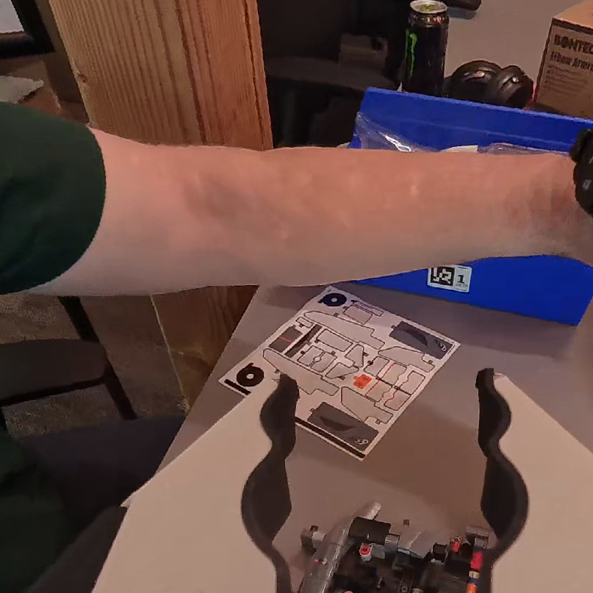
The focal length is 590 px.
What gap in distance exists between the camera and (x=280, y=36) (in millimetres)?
1308

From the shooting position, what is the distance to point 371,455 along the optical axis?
1.464ft

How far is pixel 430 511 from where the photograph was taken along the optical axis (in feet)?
1.318

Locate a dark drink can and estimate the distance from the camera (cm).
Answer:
(425, 44), 98.2 cm

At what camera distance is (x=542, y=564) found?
0.233ft
